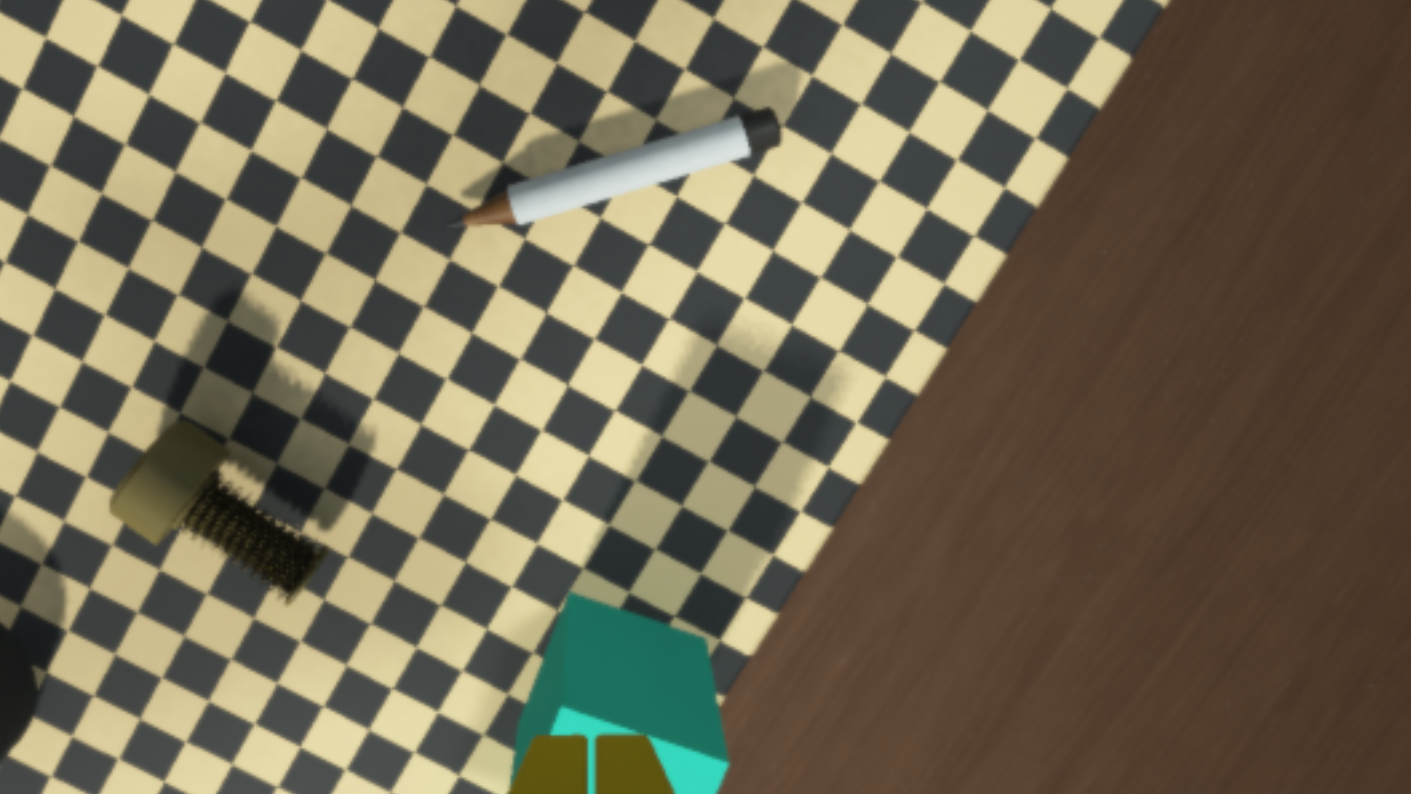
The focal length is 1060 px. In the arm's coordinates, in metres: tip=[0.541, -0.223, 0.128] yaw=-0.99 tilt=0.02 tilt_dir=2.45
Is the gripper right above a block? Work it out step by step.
Block: at (629, 693)
Going straight down, the gripper lands at: (598, 387)
Offset right in the image ≈ 0.009 m
Offset up in the image ≈ -0.069 m
Image right, in the arm's axes = (cos(yaw), sin(yaw)) = (cos(-0.99), sin(-0.99)) = (0.549, -0.836)
Image up, in the arm's axes = (-sin(yaw), cos(yaw)) = (0.836, 0.549)
Move = offset right * image right + offset up * image up = 0.009 * (0.549, -0.836) + (-0.069) * (0.836, 0.549) = (-0.053, -0.045) m
Target = tip + move = (0.541, -0.223) + (-0.053, -0.045) = (0.488, -0.268) m
Length of the move = sqrt((-0.053)^2 + (-0.045)^2) = 0.070 m
Lined up (within 0.02 m)? 0.070 >= 0.02, so no
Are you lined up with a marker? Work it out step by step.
Marker: at (629, 169)
Going straight down, the gripper lands at: (598, 387)
Offset right in the image ≈ 0.010 m
Offset up in the image ≈ 0.064 m
Image right, in the arm's axes = (cos(yaw), sin(yaw)) = (cos(-0.99), sin(-0.99)) = (0.549, -0.836)
Image up, in the arm's axes = (-sin(yaw), cos(yaw)) = (0.836, 0.549)
Move = offset right * image right + offset up * image up = 0.010 * (0.549, -0.836) + 0.064 * (0.836, 0.549) = (0.059, 0.027) m
Target = tip + move = (0.541, -0.223) + (0.059, 0.027) = (0.600, -0.196) m
Length of the move = sqrt(0.059^2 + 0.027^2) = 0.065 m
Lined up (within 0.02 m)? 0.065 >= 0.02, so no
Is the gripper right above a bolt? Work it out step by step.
Bolt: at (207, 506)
Going straight down, the gripper lands at: (598, 387)
Offset right in the image ≈ -0.108 m
Offset up in the image ≈ -0.027 m
Image right, in the arm's axes = (cos(yaw), sin(yaw)) = (cos(-0.99), sin(-0.99)) = (0.549, -0.836)
Image up, in the arm's axes = (-sin(yaw), cos(yaw)) = (0.836, 0.549)
Move = offset right * image right + offset up * image up = -0.108 * (0.549, -0.836) + (-0.027) * (0.836, 0.549) = (-0.082, 0.075) m
Target = tip + move = (0.541, -0.223) + (-0.082, 0.075) = (0.459, -0.148) m
Length of the move = sqrt((-0.082)^2 + 0.075^2) = 0.111 m
Lined up (within 0.02 m)? 0.111 >= 0.02, so no
